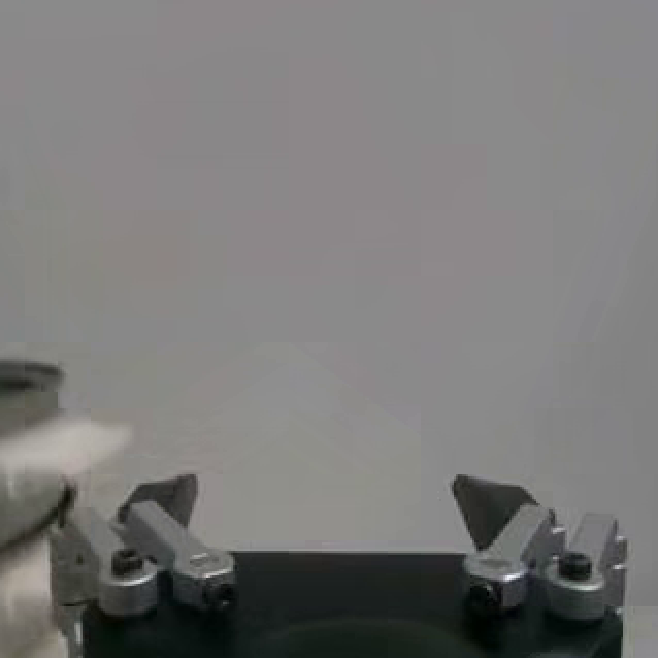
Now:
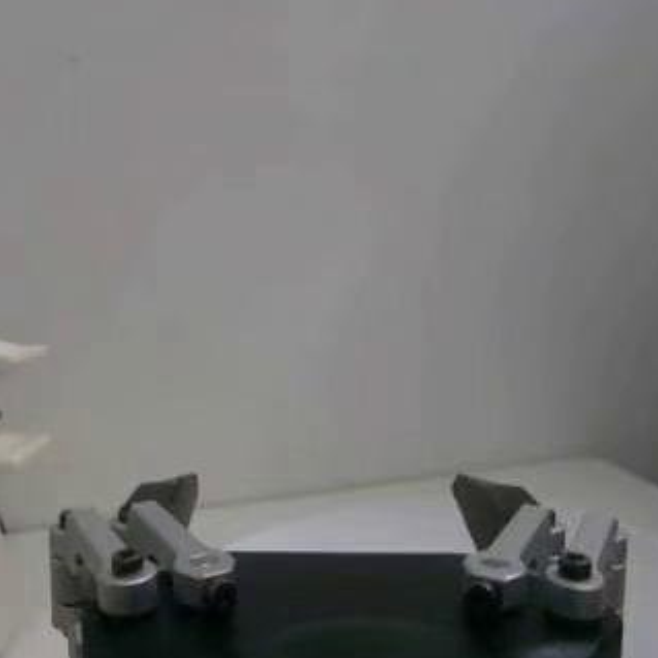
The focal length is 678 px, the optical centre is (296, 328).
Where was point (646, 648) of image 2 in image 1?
out of view
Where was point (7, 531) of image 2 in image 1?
hidden
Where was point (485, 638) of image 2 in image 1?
on the gripper
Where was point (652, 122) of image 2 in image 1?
out of view
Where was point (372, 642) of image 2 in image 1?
on the gripper
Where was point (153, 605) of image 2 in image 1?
on the gripper
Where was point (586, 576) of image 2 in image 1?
on the gripper
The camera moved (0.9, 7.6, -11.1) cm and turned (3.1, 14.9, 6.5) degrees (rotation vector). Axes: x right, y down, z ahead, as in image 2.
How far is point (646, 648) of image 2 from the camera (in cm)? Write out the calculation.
Match in image 1: out of view, so can't triangulate
Depth ≈ 34.7 cm
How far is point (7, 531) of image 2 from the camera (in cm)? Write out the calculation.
Match in image 1: hidden, so can't triangulate
Depth ≈ 68.7 cm
